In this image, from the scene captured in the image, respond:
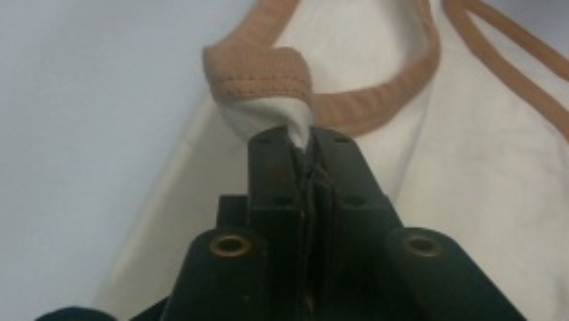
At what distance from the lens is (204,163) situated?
0.249 m

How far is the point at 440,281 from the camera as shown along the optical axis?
6.5 cm

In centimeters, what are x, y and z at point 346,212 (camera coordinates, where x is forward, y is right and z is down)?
(7.9, 1.0, 0.8)

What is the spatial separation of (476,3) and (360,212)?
26.7cm

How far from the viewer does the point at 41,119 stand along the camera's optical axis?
26.6cm

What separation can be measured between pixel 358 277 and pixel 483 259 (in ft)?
0.542

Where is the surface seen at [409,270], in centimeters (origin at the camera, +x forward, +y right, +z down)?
(6.7, 1.7, 1.5)

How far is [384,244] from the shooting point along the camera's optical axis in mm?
73

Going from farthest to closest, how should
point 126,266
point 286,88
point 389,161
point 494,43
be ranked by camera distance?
point 494,43, point 126,266, point 389,161, point 286,88

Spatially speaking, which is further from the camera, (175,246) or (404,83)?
(175,246)

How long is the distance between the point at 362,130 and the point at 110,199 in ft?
0.500

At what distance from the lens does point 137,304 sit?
216 millimetres

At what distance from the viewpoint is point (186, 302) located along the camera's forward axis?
0.198ft

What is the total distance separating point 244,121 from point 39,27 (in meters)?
0.250

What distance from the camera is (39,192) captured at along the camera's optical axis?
0.244 metres

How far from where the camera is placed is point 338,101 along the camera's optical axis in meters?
0.135

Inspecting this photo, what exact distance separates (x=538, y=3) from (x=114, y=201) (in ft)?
0.900

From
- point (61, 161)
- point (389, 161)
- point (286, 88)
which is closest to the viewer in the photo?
point (286, 88)

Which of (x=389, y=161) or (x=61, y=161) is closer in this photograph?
(x=389, y=161)

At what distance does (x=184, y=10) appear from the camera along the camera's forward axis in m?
0.304

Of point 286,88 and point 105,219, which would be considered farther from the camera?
point 105,219

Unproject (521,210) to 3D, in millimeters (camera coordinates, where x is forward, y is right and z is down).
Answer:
(234, 110, 23)

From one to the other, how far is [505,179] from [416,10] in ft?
0.381
